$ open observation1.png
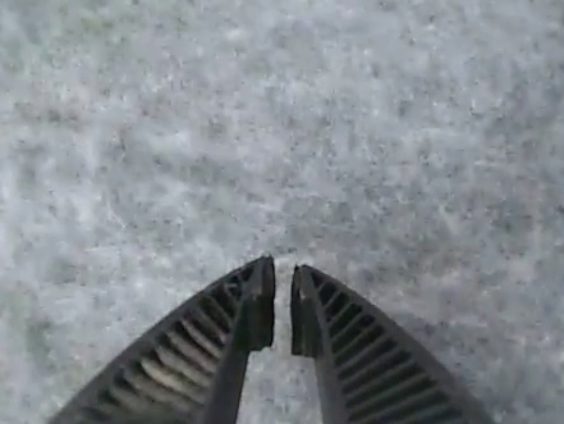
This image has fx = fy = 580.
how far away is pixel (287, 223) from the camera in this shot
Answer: From the look of it, pixel (287, 223) is 14.2 centimetres from the camera.
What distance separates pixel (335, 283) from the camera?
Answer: From where the picture was taken, pixel (335, 283) is about 11.9 centimetres away.
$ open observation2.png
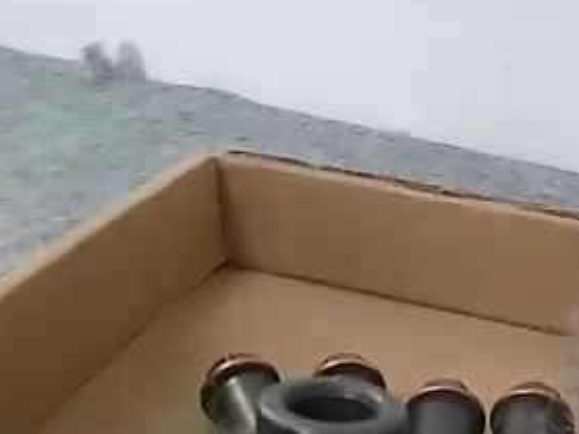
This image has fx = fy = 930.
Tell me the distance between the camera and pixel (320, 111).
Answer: Seen from the camera, pixel (320, 111) lies at a depth of 53.3 centimetres.
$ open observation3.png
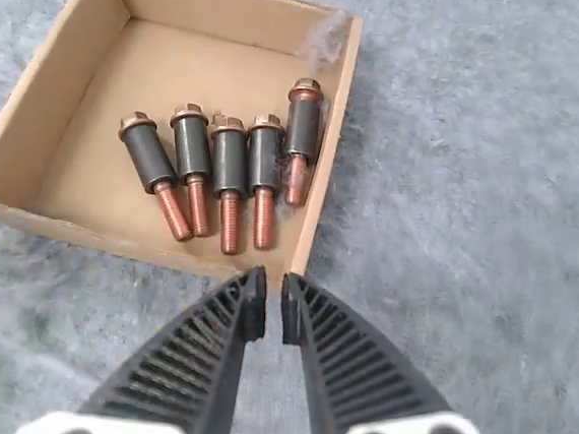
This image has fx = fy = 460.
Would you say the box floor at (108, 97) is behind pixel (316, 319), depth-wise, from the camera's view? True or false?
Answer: true
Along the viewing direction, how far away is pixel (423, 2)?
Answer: From the look of it, pixel (423, 2) is 35.9 centimetres from the camera.
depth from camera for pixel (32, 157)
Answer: In camera coordinates, pixel (32, 157) has a depth of 27.1 centimetres.
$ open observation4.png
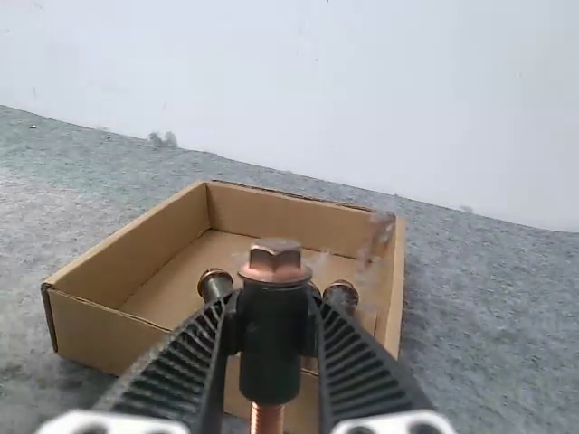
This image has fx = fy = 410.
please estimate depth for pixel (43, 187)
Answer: The distance from the camera to pixel (43, 187) is 40.2 centimetres.
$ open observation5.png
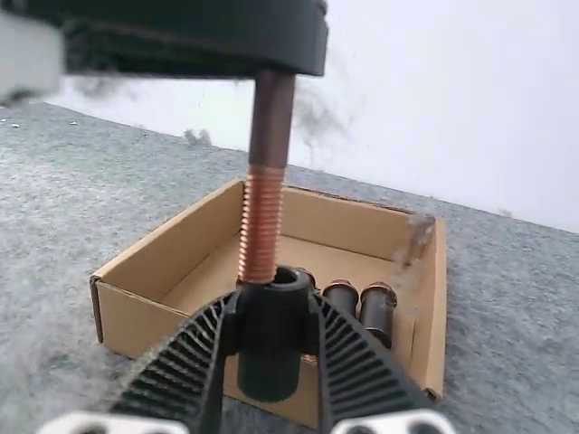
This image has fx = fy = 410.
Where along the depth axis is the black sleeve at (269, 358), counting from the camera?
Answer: Relative to the camera, the black sleeve at (269, 358) sits at a depth of 11.8 centimetres.
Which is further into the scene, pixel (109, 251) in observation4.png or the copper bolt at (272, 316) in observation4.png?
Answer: Of pixel (109, 251) in observation4.png and the copper bolt at (272, 316) in observation4.png, the one farther from the camera is pixel (109, 251) in observation4.png.
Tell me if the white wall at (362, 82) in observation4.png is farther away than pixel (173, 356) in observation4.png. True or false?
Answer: true
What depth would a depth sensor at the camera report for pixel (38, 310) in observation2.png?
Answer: The depth of pixel (38, 310) in observation2.png is 26.6 centimetres.
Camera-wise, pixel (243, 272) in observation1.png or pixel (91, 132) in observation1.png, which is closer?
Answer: Out of pixel (243, 272) in observation1.png and pixel (91, 132) in observation1.png, closest to the camera is pixel (243, 272) in observation1.png.
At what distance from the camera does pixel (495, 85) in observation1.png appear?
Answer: Pixel (495, 85) in observation1.png has a depth from the camera of 13.8 centimetres.
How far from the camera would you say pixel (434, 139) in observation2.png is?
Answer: The z-distance from the camera to pixel (434, 139) in observation2.png is 50.8 centimetres.
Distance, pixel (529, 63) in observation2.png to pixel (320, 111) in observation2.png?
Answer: The estimated distance from pixel (320, 111) in observation2.png to pixel (529, 63) in observation2.png is 12.4 centimetres.
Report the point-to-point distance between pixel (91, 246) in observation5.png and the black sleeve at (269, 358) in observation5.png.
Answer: The distance of pixel (91, 246) in observation5.png from the black sleeve at (269, 358) in observation5.png is about 24.4 centimetres.
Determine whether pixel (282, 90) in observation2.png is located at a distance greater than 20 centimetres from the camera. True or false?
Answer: true
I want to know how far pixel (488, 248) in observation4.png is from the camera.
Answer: From the lens, pixel (488, 248) in observation4.png is about 39.2 centimetres away.
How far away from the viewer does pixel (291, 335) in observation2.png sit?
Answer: The photo places pixel (291, 335) in observation2.png at a depth of 33.4 centimetres.
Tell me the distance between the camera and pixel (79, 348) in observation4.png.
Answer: The distance between the lens and pixel (79, 348) in observation4.png is 21.3 centimetres.
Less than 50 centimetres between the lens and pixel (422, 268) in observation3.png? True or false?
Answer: true
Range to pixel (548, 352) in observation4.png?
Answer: Seen from the camera, pixel (548, 352) in observation4.png lies at a depth of 27.1 centimetres.
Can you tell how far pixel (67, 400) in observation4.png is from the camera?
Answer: Pixel (67, 400) in observation4.png lies at roughly 19.7 centimetres from the camera.
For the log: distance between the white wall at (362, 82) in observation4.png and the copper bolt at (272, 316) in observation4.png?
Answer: The 3D distance between the white wall at (362, 82) in observation4.png and the copper bolt at (272, 316) in observation4.png comes to 38.0 centimetres.
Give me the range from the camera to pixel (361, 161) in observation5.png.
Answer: Along the camera's viewing axis, pixel (361, 161) in observation5.png is 48.8 centimetres out.
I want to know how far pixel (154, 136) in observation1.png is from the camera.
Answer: The distance from the camera to pixel (154, 136) in observation1.png is 14.7 centimetres.
